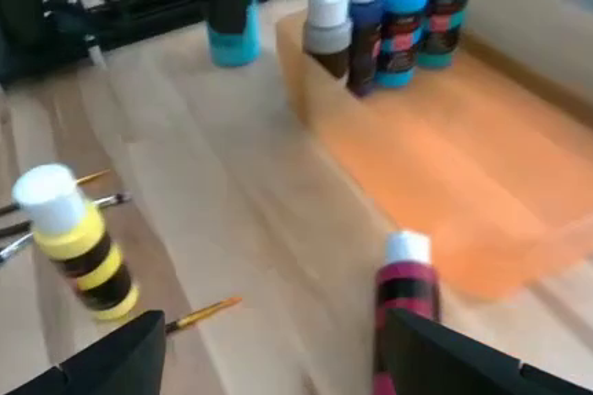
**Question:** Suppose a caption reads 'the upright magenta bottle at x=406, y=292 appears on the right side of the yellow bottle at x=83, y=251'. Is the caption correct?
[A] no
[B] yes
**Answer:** [B]

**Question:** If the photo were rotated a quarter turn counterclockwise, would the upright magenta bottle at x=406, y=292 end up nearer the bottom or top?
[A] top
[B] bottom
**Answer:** [A]

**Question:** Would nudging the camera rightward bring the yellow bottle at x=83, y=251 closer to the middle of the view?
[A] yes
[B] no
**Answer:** [B]

